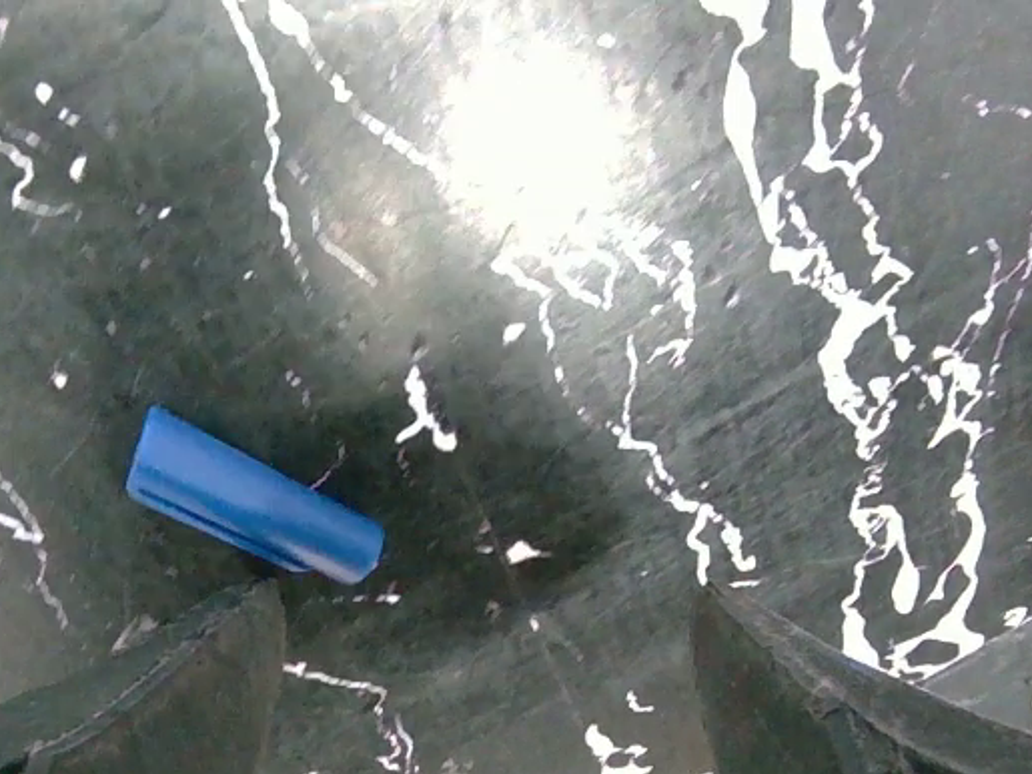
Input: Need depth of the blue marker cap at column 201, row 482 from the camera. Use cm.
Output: It's 12.8cm away.
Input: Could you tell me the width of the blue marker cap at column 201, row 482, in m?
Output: Around 0.013m across.
